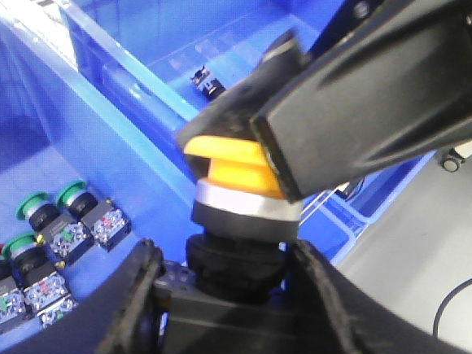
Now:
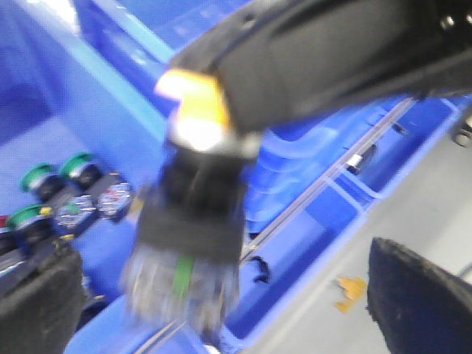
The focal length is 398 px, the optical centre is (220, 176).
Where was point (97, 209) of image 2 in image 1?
[92, 236]
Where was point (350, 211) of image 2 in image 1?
[342, 236]
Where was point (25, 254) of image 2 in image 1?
[19, 281]
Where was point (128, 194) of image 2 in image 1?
[122, 222]
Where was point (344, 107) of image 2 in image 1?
moved
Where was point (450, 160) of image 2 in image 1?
[438, 186]
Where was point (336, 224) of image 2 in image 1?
[328, 248]
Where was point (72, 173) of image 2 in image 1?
[68, 201]
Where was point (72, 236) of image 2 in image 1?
[66, 263]
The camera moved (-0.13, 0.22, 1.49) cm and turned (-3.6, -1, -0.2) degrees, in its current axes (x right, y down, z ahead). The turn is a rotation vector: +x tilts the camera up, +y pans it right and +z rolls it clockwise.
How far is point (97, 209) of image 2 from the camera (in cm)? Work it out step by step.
Match in image 1: (92, 236)
Lens distortion: small
With the camera's turn undone = (92, 236) rotated by (3.6, 1, 0.2) degrees = (100, 210)
Disparity in x = 100 - 97 = 3 px, too small to triangulate
Depth ≈ 39.7 cm
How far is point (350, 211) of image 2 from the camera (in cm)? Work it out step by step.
Match in image 1: (342, 236)
Lens distortion: small
With the camera's turn undone = (342, 236) rotated by (3.6, 1, 0.2) degrees = (349, 211)
Disparity in x = 349 - 350 = -1 px, too small to triangulate
Depth ≈ 93.4 cm
